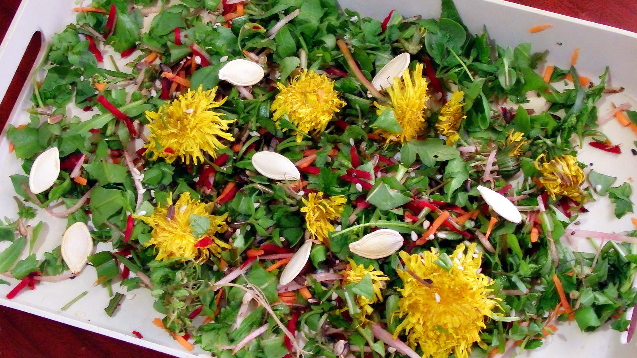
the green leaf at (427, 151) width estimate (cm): 1
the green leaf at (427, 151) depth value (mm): 206
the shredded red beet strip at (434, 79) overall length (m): 0.02
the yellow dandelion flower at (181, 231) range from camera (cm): 20
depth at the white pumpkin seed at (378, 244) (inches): 8
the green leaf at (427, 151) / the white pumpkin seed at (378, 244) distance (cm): 4
